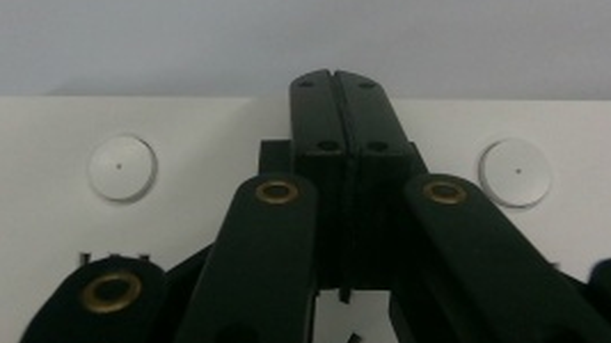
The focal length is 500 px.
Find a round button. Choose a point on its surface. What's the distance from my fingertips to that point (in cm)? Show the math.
Where the fingertips would meet: pixel (319, 118), depth ≈ 10.8 cm
Round button: pixel (513, 168), depth ≈ 10.6 cm
Forward = object depth − fingertip depth = 10.6 − 10.8 = -0.2 cm
Right of the fingertips ≈ 4.2 cm
Down from the fingertips ≈ 1.1 cm
Total distance = √(forward² + right² + down²) = √((-0.2)² + 4.2² + 1.1²) = 4.3 cm
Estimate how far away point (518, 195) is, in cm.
10.5
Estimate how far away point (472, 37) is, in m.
0.147
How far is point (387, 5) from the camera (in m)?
0.150
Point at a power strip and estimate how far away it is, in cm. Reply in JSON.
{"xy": [69, 179], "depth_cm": 10.9}
